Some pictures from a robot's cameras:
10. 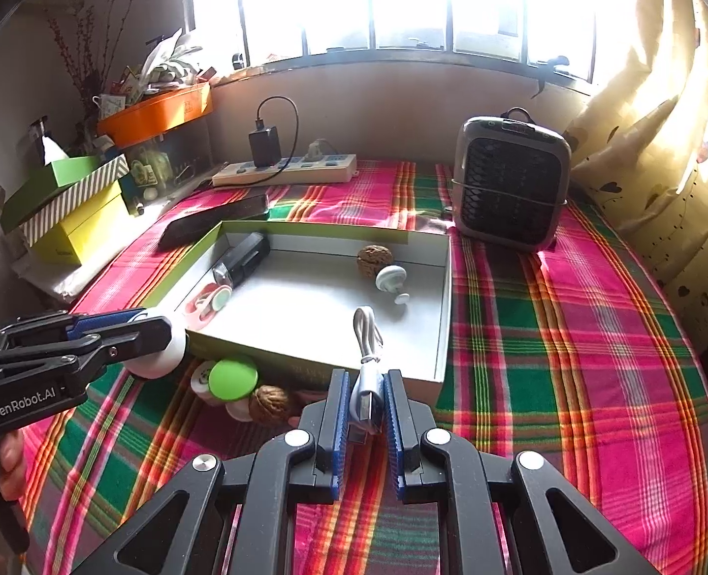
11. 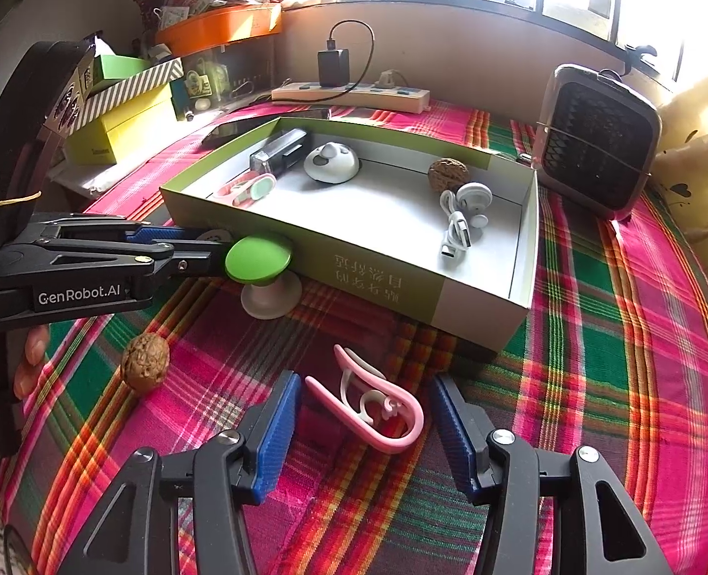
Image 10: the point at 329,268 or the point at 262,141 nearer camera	The point at 329,268
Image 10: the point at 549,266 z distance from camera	10.6 inches
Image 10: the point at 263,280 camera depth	10.8 inches
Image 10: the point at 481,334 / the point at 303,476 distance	7.3 inches
